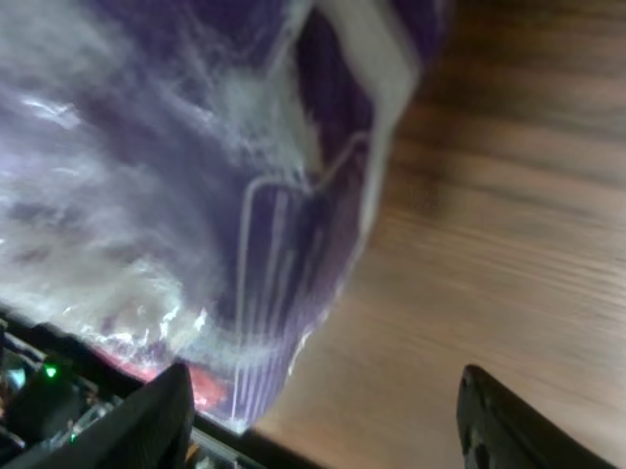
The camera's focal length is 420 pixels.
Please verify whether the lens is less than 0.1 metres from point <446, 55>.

Yes.

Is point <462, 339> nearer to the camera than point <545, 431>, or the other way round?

Point <545, 431>.

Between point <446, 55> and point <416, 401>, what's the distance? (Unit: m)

0.149 metres.

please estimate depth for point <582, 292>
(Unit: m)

0.101 metres.

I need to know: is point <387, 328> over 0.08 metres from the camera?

Yes.

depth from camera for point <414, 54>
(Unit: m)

0.081 metres.

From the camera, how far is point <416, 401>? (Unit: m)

0.182 metres.

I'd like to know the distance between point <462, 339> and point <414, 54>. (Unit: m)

0.093 metres.

